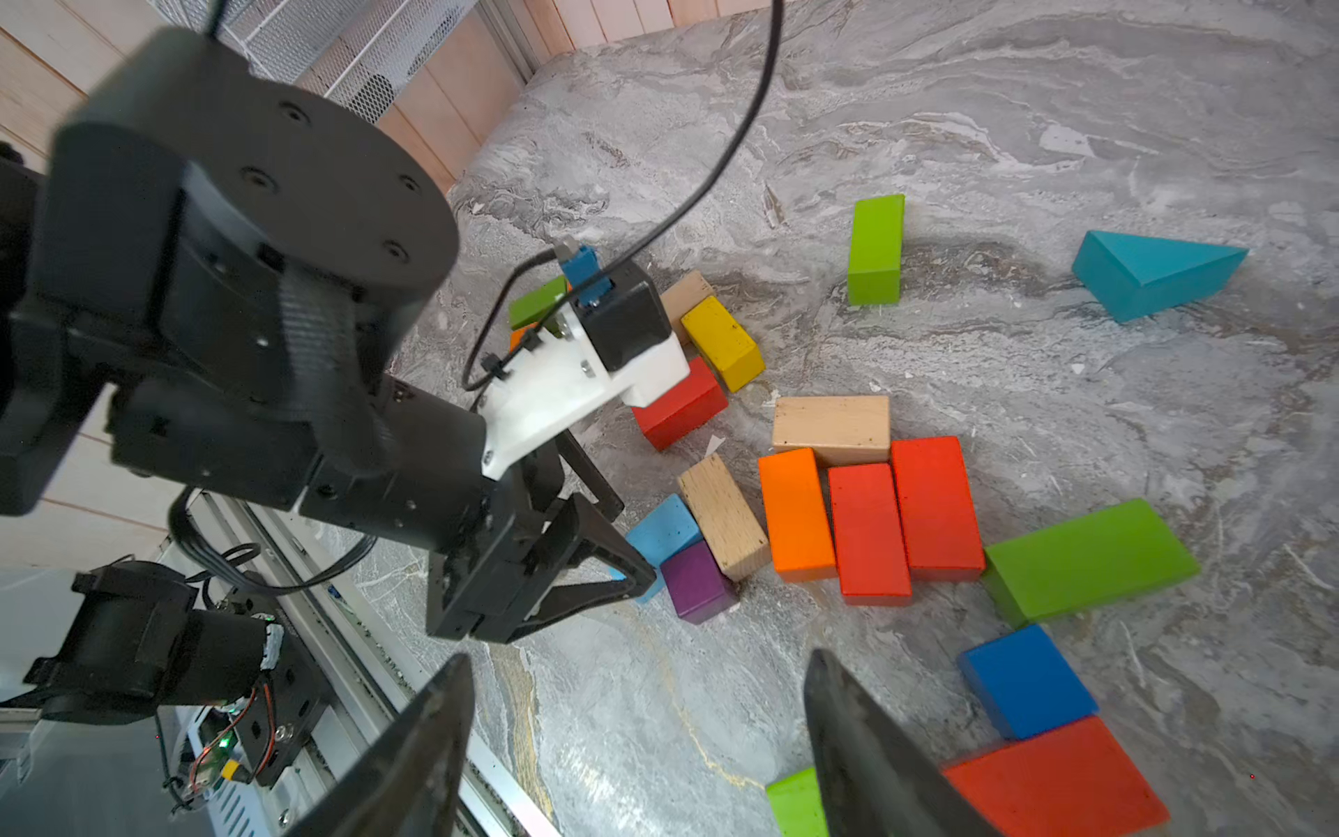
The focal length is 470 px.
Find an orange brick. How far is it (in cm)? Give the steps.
Position in the image: (794, 514)
Endpoints: (767, 521), (827, 511)
Apparent span = √((827 − 767)² + (521 − 511)²) = 61 px
Physical span ≈ 3.0 cm
Depth = focal length × physical span / apparent span = 470 × 3.0 / 61 = 23.1 cm
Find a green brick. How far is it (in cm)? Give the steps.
Position in the image: (874, 249)
Endpoints: (872, 305), (878, 198)
Apparent span = √((878 − 872)² + (305 − 198)²) = 107 px
Physical span ≈ 6.8 cm
Depth = focal length × physical span / apparent span = 470 × 6.8 / 107 = 29.9 cm
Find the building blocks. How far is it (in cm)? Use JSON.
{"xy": [868, 529], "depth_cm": 22.6}
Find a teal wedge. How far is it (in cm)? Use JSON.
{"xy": [1151, 272], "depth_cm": 22.4}
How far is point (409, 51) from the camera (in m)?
0.551
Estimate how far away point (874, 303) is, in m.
0.309
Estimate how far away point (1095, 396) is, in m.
0.236
